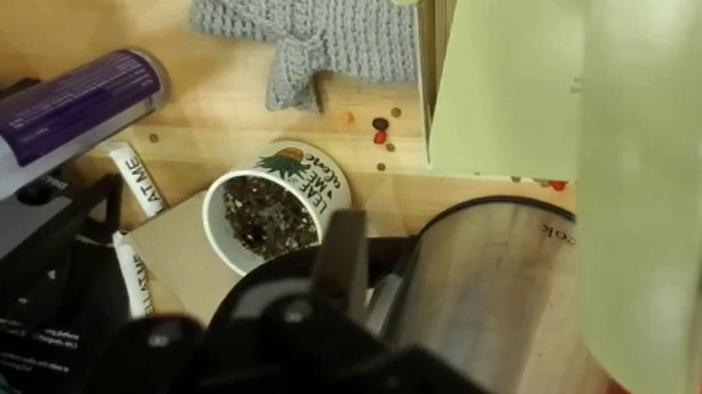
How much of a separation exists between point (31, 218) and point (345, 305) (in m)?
0.440

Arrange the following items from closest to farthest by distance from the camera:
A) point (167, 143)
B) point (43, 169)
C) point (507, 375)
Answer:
point (507, 375)
point (43, 169)
point (167, 143)

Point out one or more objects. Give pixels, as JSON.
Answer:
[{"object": "lid", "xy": [661, 98]}]

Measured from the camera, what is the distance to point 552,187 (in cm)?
42.2

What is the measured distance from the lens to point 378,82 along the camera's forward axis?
41.3cm

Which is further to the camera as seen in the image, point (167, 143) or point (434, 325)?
point (167, 143)

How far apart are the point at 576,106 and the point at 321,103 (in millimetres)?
247

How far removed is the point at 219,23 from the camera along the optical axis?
43.9 cm

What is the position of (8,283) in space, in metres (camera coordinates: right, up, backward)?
(-0.211, -0.053, -0.483)

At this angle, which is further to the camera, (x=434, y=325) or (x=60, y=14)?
(x=60, y=14)

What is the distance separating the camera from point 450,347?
0.354 m

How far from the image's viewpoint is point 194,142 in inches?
20.43

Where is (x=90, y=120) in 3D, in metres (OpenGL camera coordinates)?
(-0.150, 0.045, -0.439)

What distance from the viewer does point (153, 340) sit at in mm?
106

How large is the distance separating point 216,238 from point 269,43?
0.128 m

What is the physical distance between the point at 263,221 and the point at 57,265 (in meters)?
0.222

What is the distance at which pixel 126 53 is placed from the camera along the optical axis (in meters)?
0.487

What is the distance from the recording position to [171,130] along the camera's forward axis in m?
0.521
